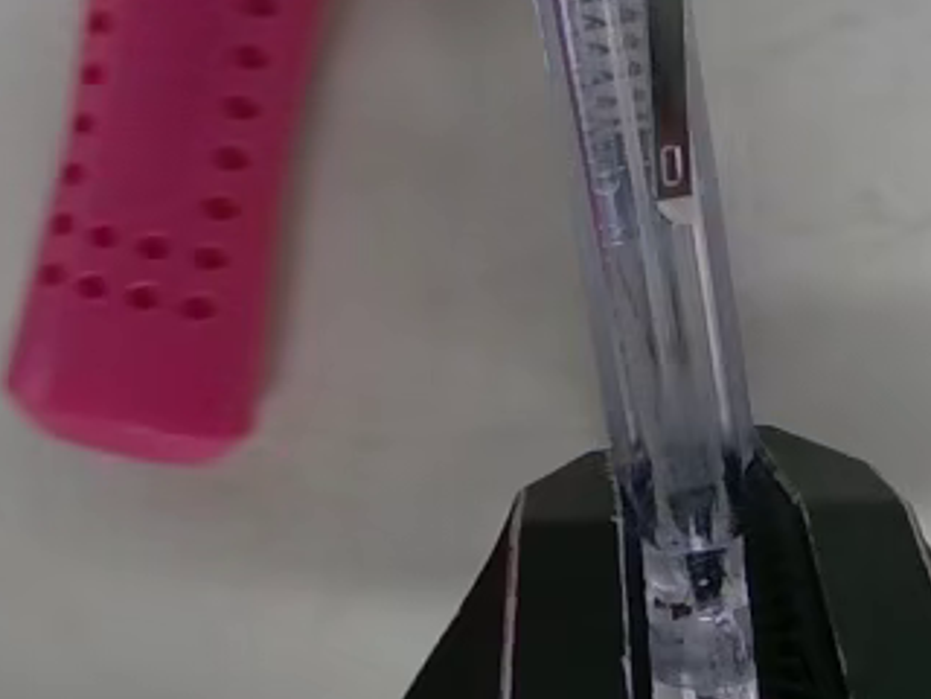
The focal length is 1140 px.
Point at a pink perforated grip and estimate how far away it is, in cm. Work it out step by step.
Position in the image: (138, 359)
Opposite edges: (83, 54), (301, 93)
Apparent span = √((301 - 83)² + (93 - 54)²) = 221 px
Physical span ≈ 2.1 cm
Distance from the camera = focal length · physical span / apparent span = 1140 · 2.1 / 221 = 10.8 cm
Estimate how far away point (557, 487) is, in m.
0.091
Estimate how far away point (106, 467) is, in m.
0.122
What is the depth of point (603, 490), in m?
0.089
